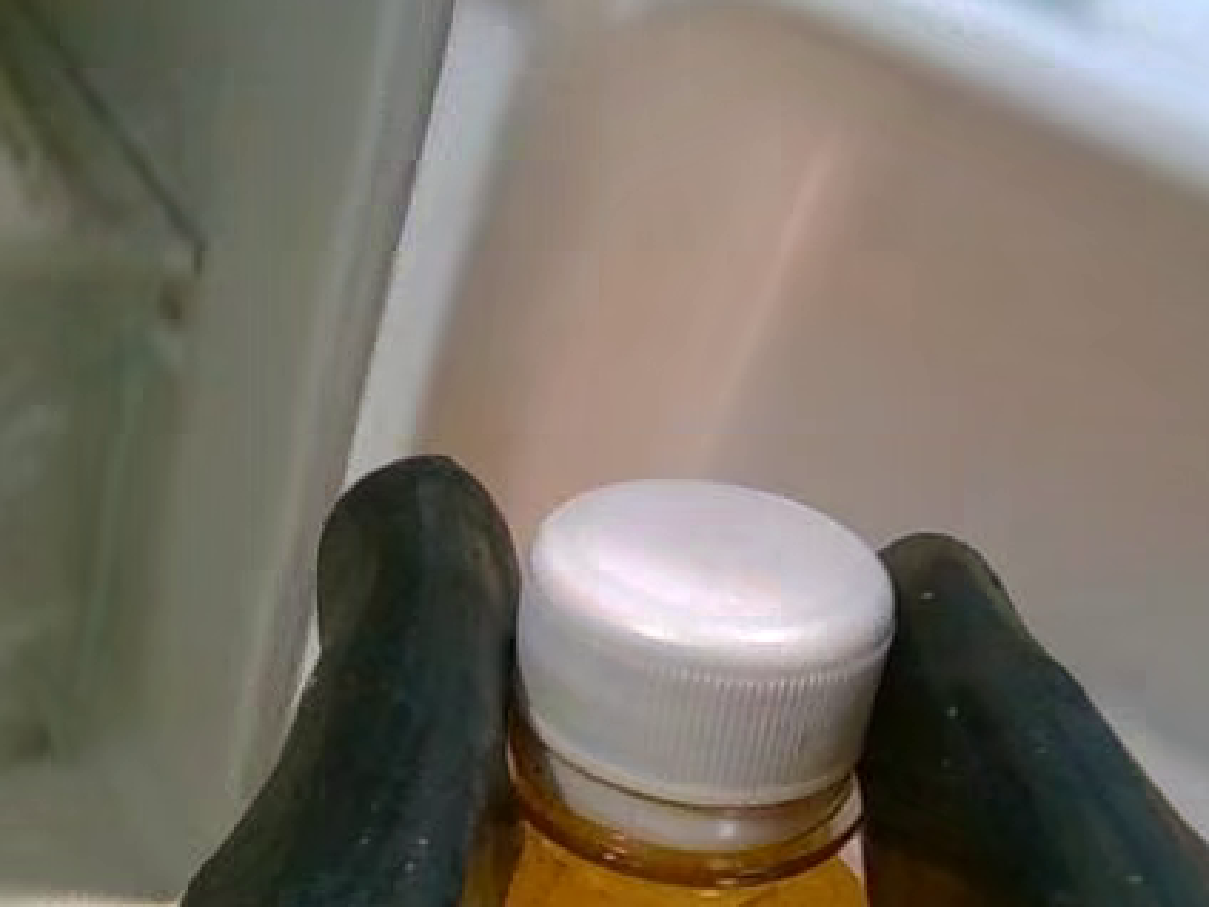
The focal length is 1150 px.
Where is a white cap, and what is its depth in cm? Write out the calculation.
Location: (702, 634)
Edge pixels: (519, 628), (871, 699)
Size in pixels = √((871 − 519)² + (699 − 628)²) = 359 px
True size ≈ 2.5 cm
Depth = focal length × true size ÷ size in pixels = 1150 × 2.5 ÷ 359 = 8.0 cm
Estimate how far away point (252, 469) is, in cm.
31.4
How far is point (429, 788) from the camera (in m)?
0.062
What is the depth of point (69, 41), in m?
0.379
